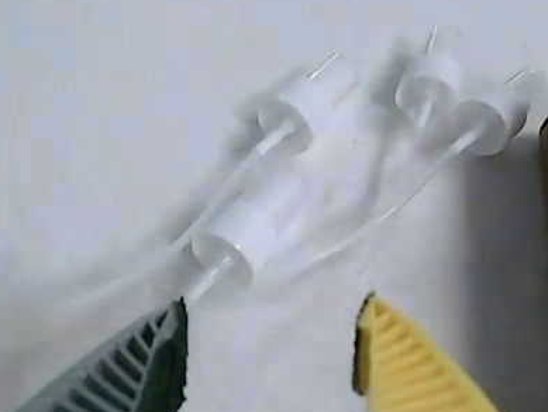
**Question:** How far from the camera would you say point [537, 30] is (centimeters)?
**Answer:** approximately 30.9 centimeters

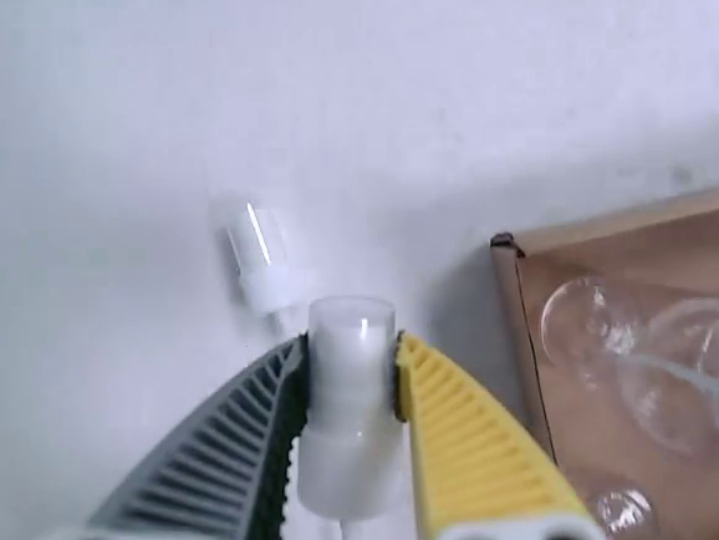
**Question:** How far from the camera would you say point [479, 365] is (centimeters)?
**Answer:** approximately 22.2 centimeters

